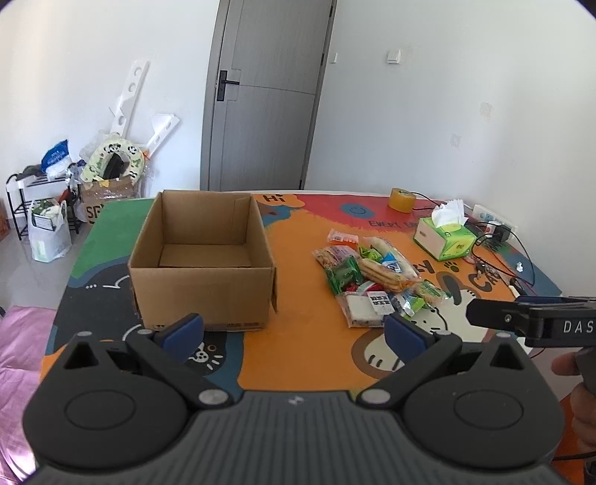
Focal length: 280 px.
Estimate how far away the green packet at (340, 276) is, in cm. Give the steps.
Real size ≈ 5.4 cm
Endpoints: (328, 282), (359, 268)
Size in the image = √((359 - 328)² + (282 - 268)²) = 34 px
Depth = focal length · real size / size in the image = 280 · 5.4 / 34 = 44.5 cm
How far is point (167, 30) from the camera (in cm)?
127.8
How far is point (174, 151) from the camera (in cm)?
179.3
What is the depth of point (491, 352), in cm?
7.0
